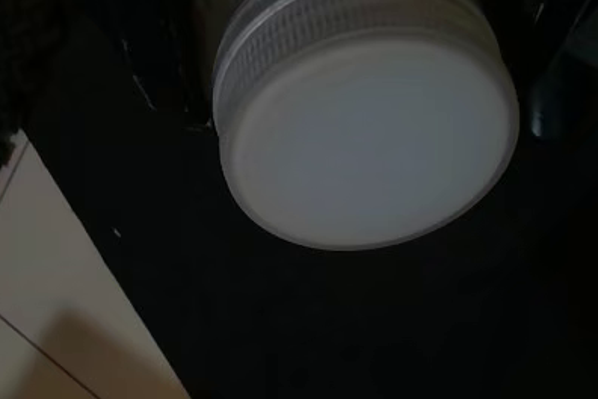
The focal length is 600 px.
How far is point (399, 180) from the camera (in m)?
0.071
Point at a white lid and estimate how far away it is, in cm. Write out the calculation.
Location: (366, 112)
Endpoints: (218, 127), (505, 70)
Apparent size = sqrt((505 - 218)^2 + (127 - 70)^2) = 293 px
Actual size: about 3.2 cm
Depth = focal length * actual size / apparent size = 600 * 3.2 / 293 = 6.6 cm
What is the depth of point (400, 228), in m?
0.077
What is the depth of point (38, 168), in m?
0.710
